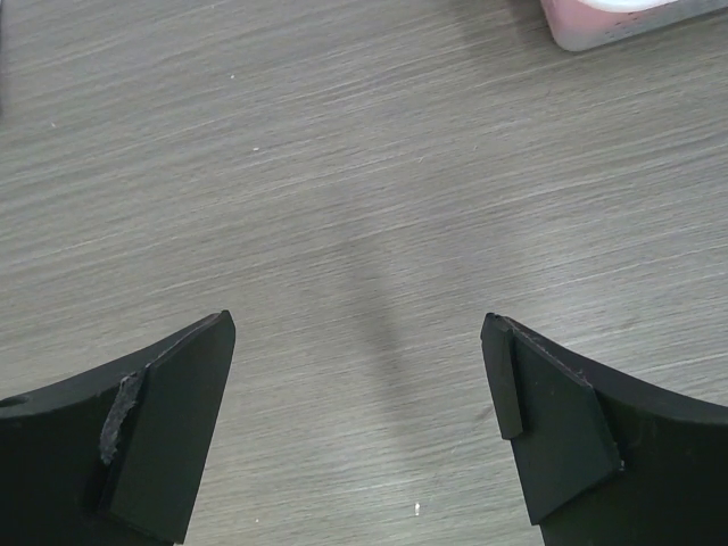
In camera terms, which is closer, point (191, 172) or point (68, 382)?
point (68, 382)

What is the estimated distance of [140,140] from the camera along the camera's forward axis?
34.9 cm

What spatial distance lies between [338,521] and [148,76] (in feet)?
1.198

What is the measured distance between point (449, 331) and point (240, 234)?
16.7 centimetres

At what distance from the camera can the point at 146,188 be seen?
34.3 cm

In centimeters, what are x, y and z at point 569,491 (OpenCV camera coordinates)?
(4.1, 4.4, 8.8)

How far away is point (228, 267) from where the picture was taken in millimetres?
328

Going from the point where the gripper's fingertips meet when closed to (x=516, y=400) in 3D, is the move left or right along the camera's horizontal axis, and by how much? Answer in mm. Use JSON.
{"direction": "right", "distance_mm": 43}

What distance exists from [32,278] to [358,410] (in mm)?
274

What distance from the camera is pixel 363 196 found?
32.4 cm

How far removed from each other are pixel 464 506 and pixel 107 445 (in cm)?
27.0

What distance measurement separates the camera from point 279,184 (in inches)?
13.06

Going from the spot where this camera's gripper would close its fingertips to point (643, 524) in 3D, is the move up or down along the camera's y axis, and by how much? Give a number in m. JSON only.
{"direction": "down", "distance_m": 0.022}

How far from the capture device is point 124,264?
0.338 m

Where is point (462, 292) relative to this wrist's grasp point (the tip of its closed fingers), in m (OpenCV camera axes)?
(0.069, -0.004, 0.158)

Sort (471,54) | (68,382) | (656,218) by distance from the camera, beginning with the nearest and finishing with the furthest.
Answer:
(68,382) → (656,218) → (471,54)

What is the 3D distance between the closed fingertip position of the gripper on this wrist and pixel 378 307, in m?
0.164

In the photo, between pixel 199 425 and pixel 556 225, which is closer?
pixel 199 425

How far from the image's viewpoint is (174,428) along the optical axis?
0.104m

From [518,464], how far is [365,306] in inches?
7.98

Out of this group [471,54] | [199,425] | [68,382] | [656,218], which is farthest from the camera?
[471,54]

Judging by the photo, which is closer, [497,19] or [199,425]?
[199,425]

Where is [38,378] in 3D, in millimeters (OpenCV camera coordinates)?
(-248, 80, 334)

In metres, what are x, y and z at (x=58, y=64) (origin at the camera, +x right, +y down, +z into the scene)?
(-0.254, -0.172, 0.365)

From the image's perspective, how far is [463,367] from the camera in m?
0.302

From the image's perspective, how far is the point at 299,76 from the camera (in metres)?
0.340

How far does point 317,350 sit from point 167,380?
21.6 cm
